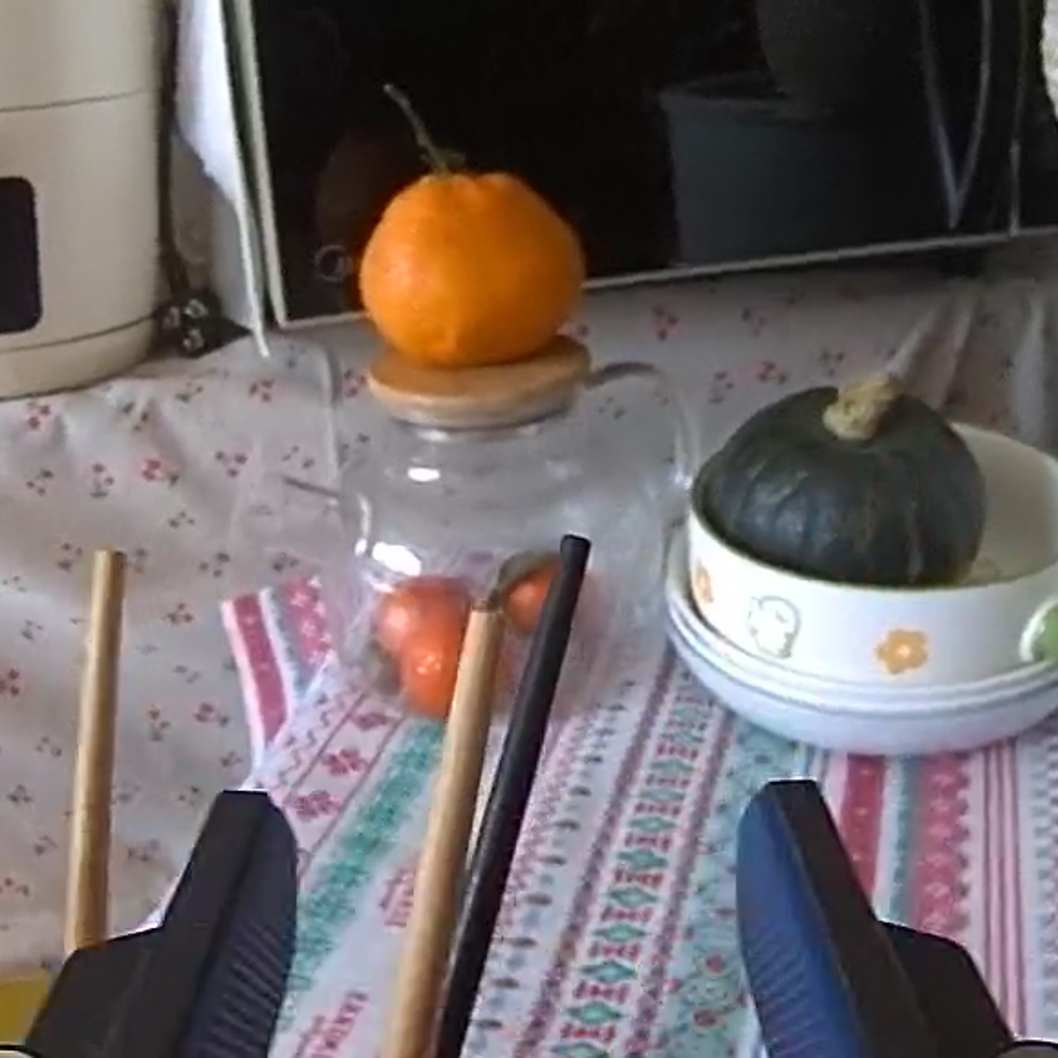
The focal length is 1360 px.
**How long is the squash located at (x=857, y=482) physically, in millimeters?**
104 mm.

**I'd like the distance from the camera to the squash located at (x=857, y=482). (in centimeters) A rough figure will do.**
46 cm.

